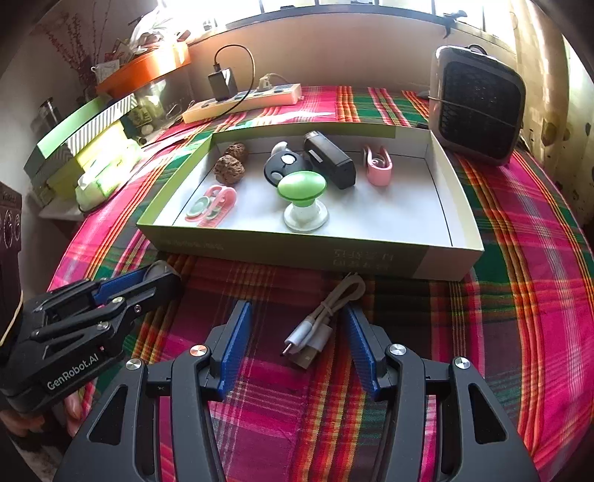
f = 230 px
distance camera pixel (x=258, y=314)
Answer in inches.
5.2
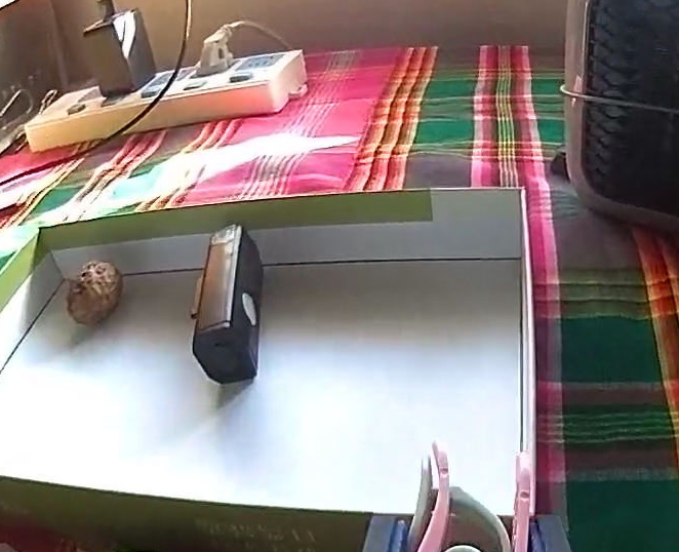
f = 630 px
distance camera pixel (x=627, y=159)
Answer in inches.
9.6
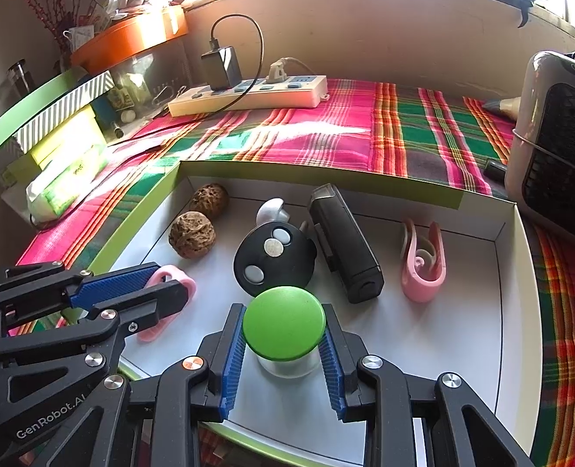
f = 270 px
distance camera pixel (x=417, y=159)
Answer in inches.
8.3
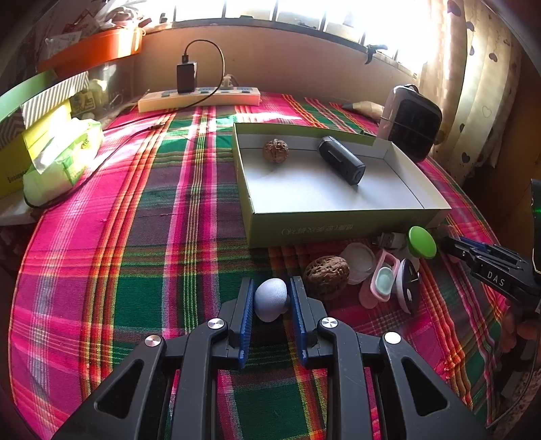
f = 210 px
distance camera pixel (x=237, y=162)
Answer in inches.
6.8
